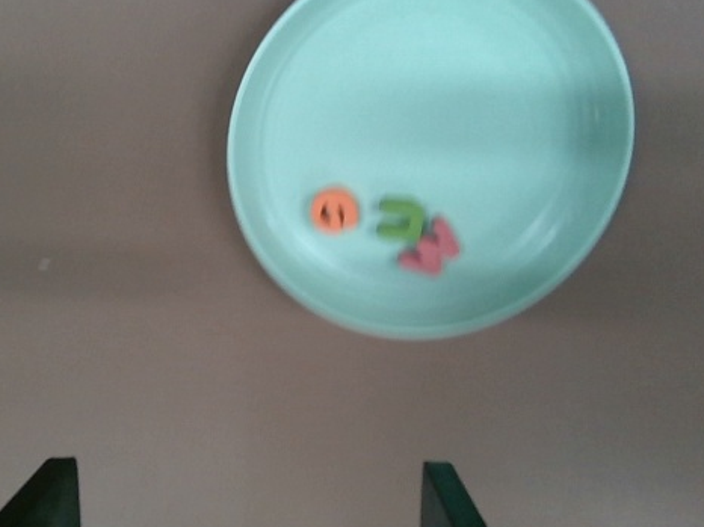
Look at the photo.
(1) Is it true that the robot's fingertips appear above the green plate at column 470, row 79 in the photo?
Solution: No
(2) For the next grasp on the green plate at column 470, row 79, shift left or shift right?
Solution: Right
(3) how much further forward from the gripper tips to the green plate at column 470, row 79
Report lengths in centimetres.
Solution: 14.1 cm
